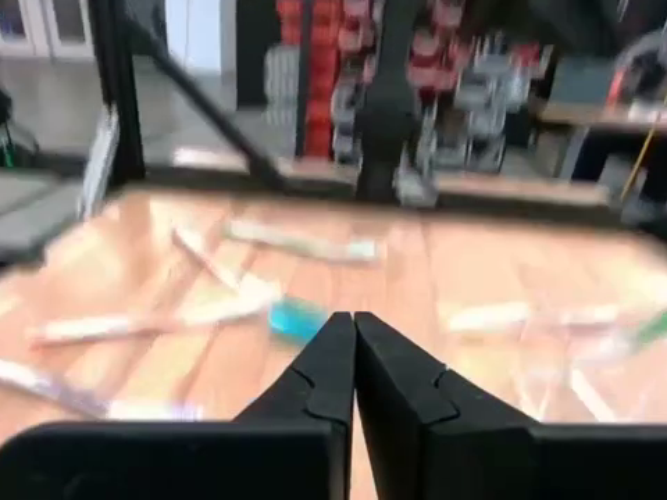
For my depth test, please say which of pixel 381,225 and pixel 254,334 is the farther object.
Pixel 381,225
How far off is pixel 591,147 from whoever took this picture?
236.3 cm
ok so pixel 318,177 and pixel 656,170, which one is further away from the camera in this shot
Pixel 656,170
Find the real distance, not the image one, between pixel 295,35 and pixel 591,147.
163.5 cm
From where the camera stands, is pixel 295,35 or pixel 166,364 closer?
Pixel 166,364
